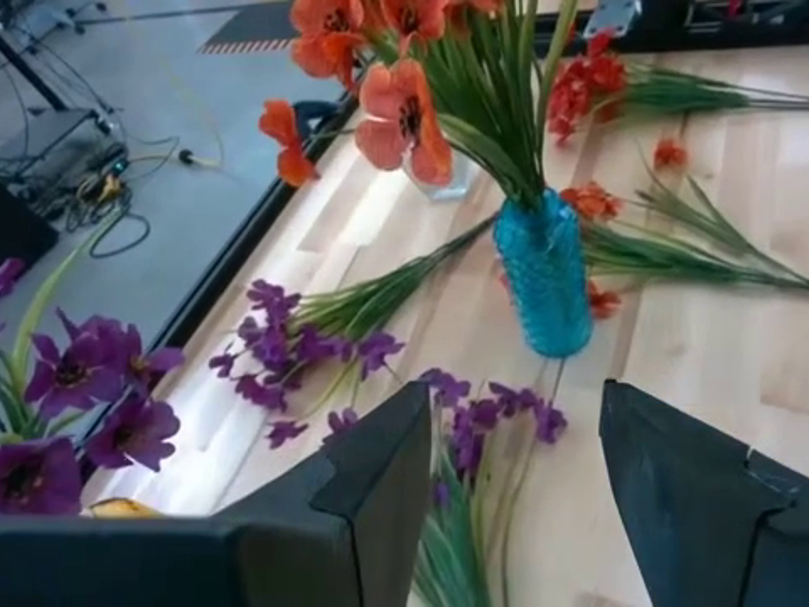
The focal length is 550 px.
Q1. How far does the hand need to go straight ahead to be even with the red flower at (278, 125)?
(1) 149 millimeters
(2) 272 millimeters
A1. (1)

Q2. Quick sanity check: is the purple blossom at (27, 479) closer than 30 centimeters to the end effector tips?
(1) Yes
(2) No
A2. (1)

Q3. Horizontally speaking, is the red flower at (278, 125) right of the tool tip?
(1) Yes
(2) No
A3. (2)

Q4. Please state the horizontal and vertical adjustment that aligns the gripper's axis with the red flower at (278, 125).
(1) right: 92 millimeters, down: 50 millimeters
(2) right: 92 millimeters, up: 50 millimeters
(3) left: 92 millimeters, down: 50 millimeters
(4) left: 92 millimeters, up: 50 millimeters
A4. (4)

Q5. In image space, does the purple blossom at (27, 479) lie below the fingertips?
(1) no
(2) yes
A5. (2)

